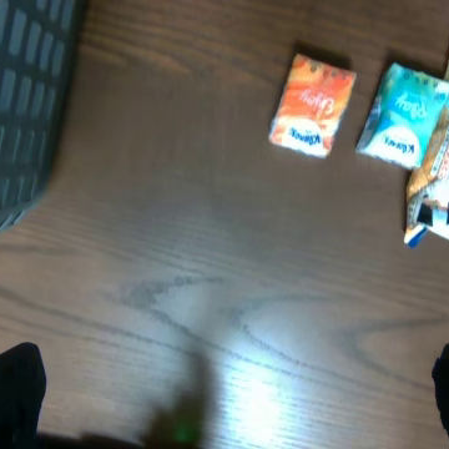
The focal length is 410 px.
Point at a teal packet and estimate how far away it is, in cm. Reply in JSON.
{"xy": [413, 94], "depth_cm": 32.5}
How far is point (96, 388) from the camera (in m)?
0.408
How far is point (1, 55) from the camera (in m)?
0.235
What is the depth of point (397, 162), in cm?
34.1
